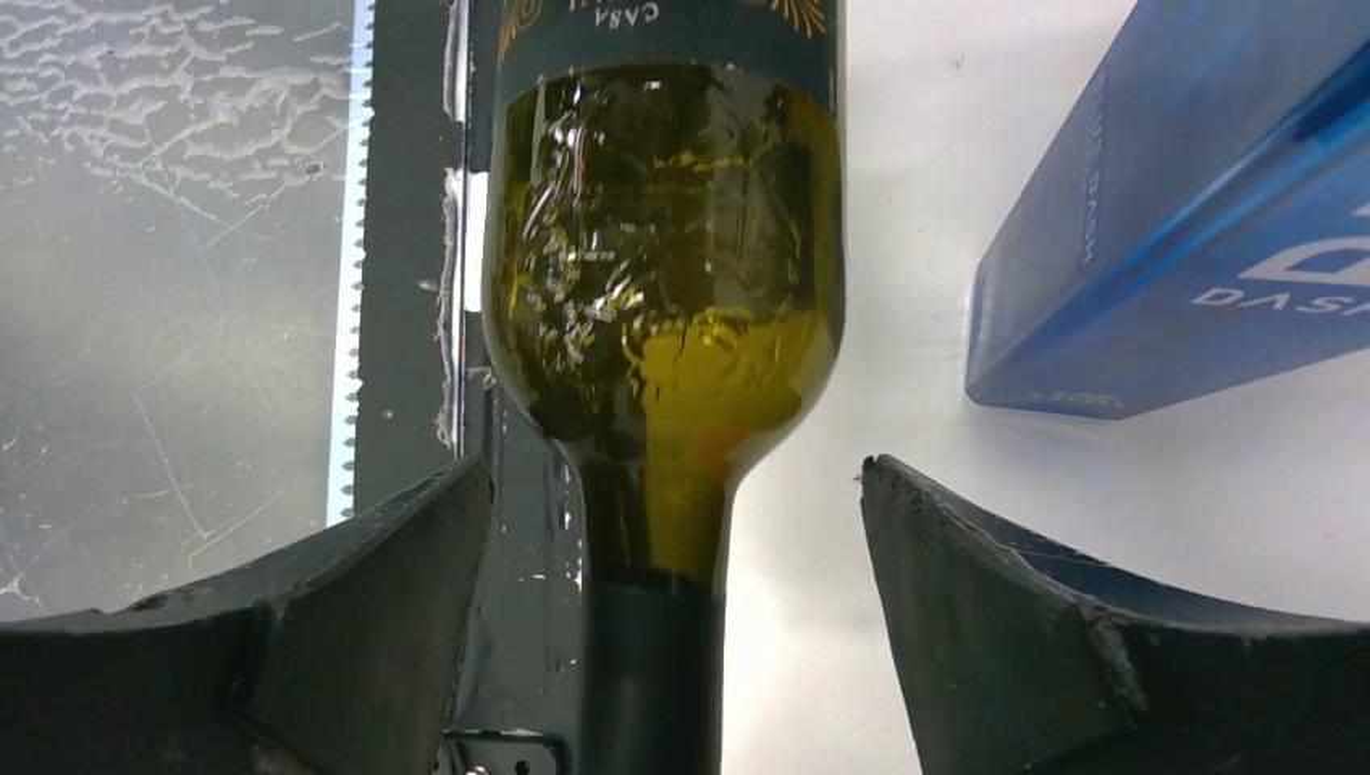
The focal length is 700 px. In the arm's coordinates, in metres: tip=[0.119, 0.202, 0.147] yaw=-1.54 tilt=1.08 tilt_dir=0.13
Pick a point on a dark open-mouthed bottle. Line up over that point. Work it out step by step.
Dark open-mouthed bottle: pixel (663, 273)
Where the gripper would land: (674, 468)
Offset right in the picture ~ 0.007 m
Offset up in the picture ~ 0.028 m
Picture right, in the arm's axes = (cos(yaw), sin(yaw)) = (cos(-1.54), sin(-1.54)) = (0.031, -1.000)
Picture up, in the arm's axes = (-sin(yaw), cos(yaw)) = (1.000, 0.031)
Move = offset right * picture right + offset up * picture up = 0.007 * (0.031, -1.000) + 0.028 * (1.000, 0.031) = (0.028, -0.006) m
Target = tip + move = (0.119, 0.202) + (0.028, -0.006) = (0.147, 0.196) m
Distance to move = sqrt(0.028**2 + (-0.006)**2) = 0.029 m
Already lined up (within 0.02 m)? 0.029 >= 0.02, so no
